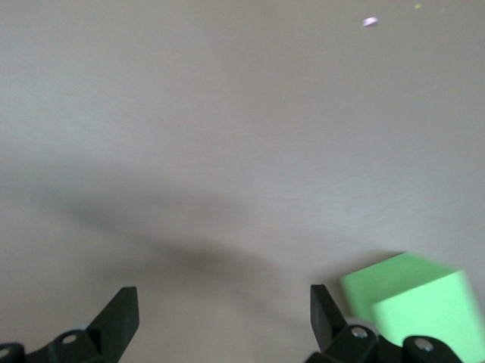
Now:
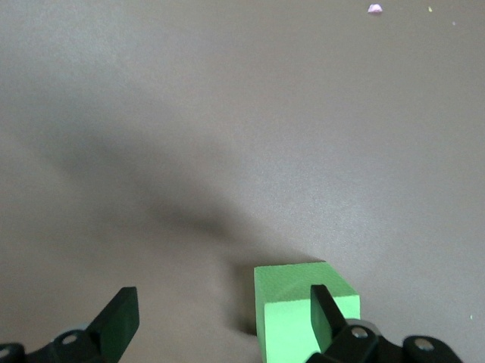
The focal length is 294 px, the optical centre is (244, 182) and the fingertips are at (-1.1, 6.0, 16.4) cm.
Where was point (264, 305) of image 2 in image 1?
[371, 306]
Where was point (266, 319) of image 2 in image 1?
[382, 318]
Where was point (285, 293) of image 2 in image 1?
[386, 290]
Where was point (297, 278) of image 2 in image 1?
[388, 274]
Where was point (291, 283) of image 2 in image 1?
[385, 280]
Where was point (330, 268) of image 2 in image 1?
[414, 257]
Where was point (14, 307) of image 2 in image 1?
out of view
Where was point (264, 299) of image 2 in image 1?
[368, 301]
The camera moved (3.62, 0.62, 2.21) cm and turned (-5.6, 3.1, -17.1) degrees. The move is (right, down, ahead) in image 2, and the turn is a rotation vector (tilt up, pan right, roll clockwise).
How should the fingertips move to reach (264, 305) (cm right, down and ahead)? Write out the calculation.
Match in image 1: (371, 306)
Lens distortion: small
Without the rotation = (371, 306) rotated by (5.6, -3.1, 17.1) degrees = (313, 299)
Shift in x = 313 - 264 = 49 px
Pixels from centre = 313 - 244 = 69 px
Depth = (focal length * move right - pixels from centre * move ahead) / shift = (294 * 3.62 - 69 * 2.21) / 49 = (1064.28 - 152.49) / 49 = 911.79 / 49 = 18.6 cm
Right of the camera = (x - centre x) * depth / focal length = (264 - 244) * 18.6 / 294 = 1.3 cm
Down from the camera = (y - centre y) * depth / focal length = (305 - 182) * 18.6 / 294 = 7.8 cm
Offset = (right, down, depth) - fingertips = (1.3, 7.8, 18.6) - (-1.1, 6.0, 16.4) = (2.4, 1.8, 2.2) cm
Between the fingers? no
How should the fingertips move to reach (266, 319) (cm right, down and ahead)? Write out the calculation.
Match in image 1: (382, 318)
Lens distortion: small
Without the rotation = (382, 318) rotated by (5.6, -3.1, 17.1) degrees = (319, 312)
Shift in x = 319 - 266 = 53 px
Pixels from centre = 319 - 244 = 75 px
Depth = (focal length * move right - pixels from centre * move ahead) / shift = (294 * 3.62 - 75 * 2.21) / 53 = (1064.28 - 165.75) / 53 = 898.53 / 53 = 17.0 cm
Right of the camera = (x - centre x) * depth / focal length = (266 - 244) * 17.0 / 294 = 1.3 cm
Down from the camera = (y - centre y) * depth / focal length = (319 - 182) * 17.0 / 294 = 7.9 cm
Offset = (right, down, depth) - fingertips = (1.3, 7.9, 17.0) - (-1.1, 6.0, 16.4) = (2.4, 1.9, 0.6) cm
Between the fingers? no
